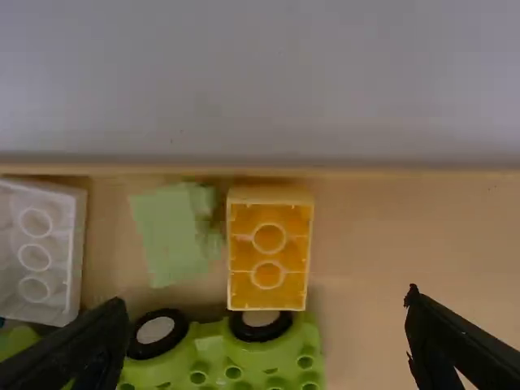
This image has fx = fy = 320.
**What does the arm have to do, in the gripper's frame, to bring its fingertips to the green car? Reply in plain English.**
Looks like 0.5 in left, 2.1 in down and 0.9 in forward.

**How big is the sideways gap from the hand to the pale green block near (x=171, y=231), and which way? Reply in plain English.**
Should be 1.5 in left.

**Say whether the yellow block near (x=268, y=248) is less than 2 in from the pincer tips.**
yes

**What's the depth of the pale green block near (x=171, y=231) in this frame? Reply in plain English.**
Roughly 5.1 in from the viewpoint.

